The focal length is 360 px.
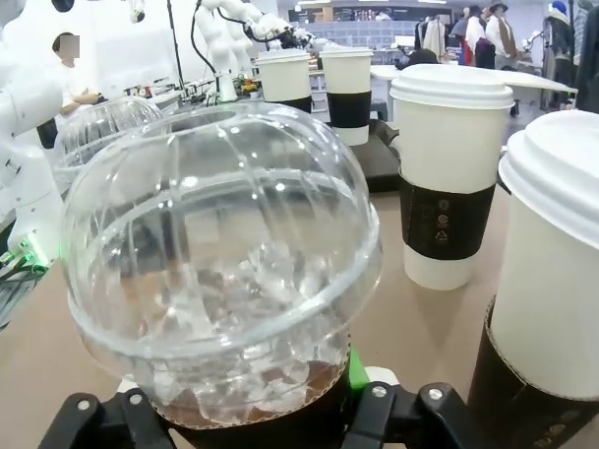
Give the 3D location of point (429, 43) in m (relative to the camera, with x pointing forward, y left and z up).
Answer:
(5.737, -2.413, 3.363)

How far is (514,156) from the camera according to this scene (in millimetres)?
94

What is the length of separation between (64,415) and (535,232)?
143mm

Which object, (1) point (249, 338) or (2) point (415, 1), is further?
(2) point (415, 1)

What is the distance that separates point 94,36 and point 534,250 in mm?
2838

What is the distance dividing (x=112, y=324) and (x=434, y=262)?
24.1 centimetres

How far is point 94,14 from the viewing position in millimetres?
2024

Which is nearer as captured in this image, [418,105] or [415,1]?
[418,105]

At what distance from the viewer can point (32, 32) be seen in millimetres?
1824

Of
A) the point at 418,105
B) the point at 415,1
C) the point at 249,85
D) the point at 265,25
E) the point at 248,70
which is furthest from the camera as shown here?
the point at 415,1

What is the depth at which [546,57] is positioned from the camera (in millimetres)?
3572

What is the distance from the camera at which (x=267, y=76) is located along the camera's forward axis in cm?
52.3

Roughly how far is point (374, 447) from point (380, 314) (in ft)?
0.64

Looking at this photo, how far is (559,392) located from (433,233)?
16.8 cm

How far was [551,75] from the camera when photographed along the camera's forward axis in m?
3.38

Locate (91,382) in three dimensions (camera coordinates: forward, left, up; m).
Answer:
(0.220, 0.158, -0.119)

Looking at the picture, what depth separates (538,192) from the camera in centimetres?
8.1

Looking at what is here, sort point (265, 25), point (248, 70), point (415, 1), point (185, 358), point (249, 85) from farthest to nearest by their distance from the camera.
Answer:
point (415, 1) > point (248, 70) > point (249, 85) > point (265, 25) > point (185, 358)

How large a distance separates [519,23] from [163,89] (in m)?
5.14

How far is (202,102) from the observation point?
2175 mm

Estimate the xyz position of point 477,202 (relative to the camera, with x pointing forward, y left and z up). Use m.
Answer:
(0.229, -0.125, 0.016)

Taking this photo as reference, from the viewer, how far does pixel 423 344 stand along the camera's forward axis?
0.23 metres

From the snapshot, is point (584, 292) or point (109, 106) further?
point (109, 106)
